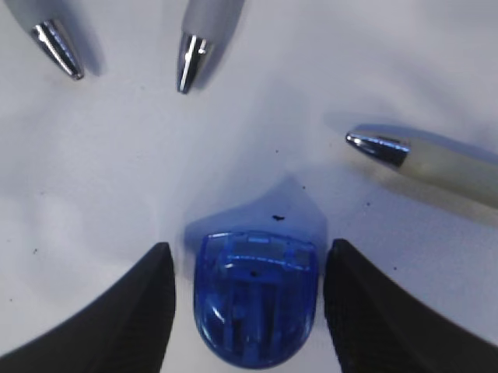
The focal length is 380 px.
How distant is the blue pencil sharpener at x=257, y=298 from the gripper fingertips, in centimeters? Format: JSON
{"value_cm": 1.5}
